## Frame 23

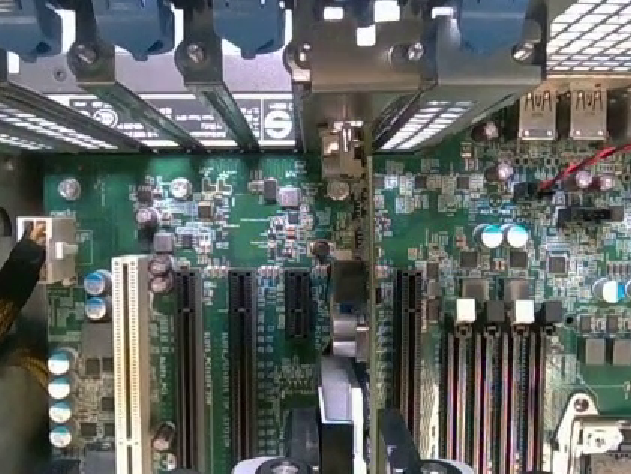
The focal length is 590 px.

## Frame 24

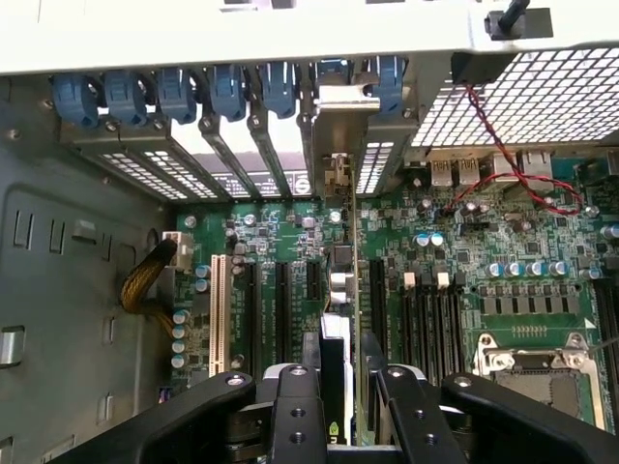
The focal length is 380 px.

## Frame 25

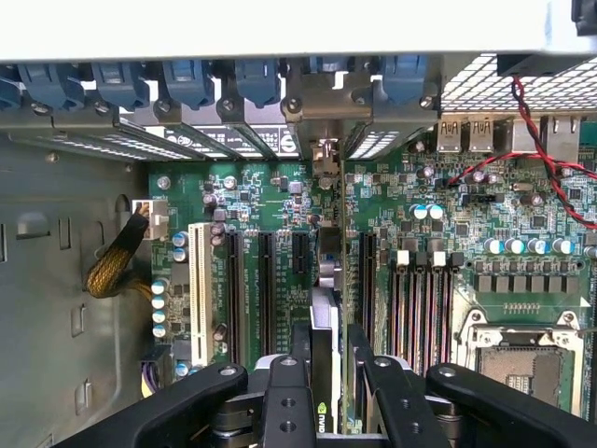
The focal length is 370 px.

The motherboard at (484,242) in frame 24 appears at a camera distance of 25.0 centimeters.
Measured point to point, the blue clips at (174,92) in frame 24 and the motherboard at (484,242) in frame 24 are 20.6 centimeters apart.
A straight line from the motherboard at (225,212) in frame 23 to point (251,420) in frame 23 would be 7.9 centimeters long.
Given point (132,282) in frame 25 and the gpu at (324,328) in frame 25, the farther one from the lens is point (132,282) in frame 25.
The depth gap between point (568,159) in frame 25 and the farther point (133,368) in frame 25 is 3.8 centimeters.
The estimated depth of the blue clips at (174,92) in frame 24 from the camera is 14.4 centimeters.
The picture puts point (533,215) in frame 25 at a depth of 21.9 centimeters.
